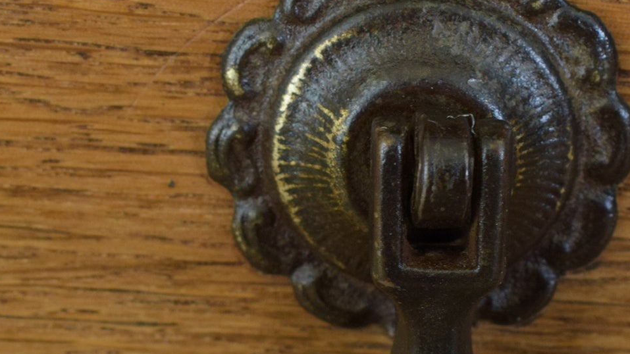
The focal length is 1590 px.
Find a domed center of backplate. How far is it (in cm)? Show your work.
Position in the image: (405, 89)
Edge pixels: (268, 149), (559, 84)
Apparent size = √((559 − 268)² + (149 − 84)²) = 298 px
Real size ≈ 2.7 cm
Depth = focal length × real size ÷ apparent size = 1590 × 2.7 ÷ 298 = 14.4 cm
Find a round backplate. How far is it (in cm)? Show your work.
Position in the image: (405, 74)
Edge pixels: (211, 134), (615, 93)
Apparent size = √((615 − 211)² + (134 − 93)²) = 406 px
Real size ≈ 3.7 cm
Depth = focal length × real size ÷ apparent size = 1590 × 3.7 ÷ 406 = 14.5 cm
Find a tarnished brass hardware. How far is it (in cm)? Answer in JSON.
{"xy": [424, 231], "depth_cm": 13.5}
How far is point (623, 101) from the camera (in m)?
0.148
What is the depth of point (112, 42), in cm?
14.7
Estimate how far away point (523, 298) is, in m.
0.154
